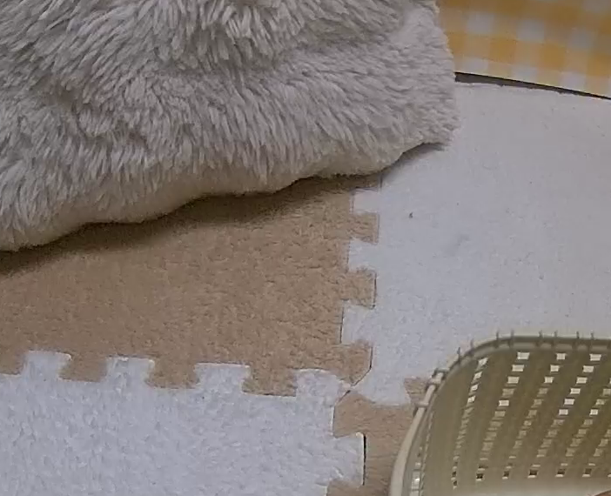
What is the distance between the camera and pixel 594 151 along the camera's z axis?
0.43 meters

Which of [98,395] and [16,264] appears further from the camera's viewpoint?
[16,264]

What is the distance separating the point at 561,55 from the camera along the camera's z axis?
46.4 centimetres

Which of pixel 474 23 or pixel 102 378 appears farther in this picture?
pixel 474 23

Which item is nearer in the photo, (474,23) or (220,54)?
(220,54)

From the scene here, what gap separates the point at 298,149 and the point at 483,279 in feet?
0.40

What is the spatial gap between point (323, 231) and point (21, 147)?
0.17 m

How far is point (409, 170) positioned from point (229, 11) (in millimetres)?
169

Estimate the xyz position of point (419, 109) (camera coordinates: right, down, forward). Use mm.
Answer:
(66, -85, 381)

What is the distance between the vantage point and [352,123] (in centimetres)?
35.1

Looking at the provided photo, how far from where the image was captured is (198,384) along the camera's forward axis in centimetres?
29.5

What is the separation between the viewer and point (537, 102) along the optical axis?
47.2cm

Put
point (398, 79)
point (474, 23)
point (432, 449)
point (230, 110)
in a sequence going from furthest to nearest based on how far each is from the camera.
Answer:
point (474, 23) > point (398, 79) > point (230, 110) > point (432, 449)

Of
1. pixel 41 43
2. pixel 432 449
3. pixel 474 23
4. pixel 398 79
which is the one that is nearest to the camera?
pixel 432 449

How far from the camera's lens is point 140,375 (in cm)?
29.9

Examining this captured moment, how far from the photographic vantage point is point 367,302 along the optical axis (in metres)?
0.33

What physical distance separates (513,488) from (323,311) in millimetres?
132

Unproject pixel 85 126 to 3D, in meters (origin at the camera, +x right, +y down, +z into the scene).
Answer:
(-0.107, -0.062, 0.301)

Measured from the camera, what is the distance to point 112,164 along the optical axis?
0.31 metres

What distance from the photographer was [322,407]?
284 mm

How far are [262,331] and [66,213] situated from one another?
125 mm

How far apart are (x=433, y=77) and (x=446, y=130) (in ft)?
0.14

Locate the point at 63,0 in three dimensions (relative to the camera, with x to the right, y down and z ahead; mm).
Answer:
(-111, -116, 267)
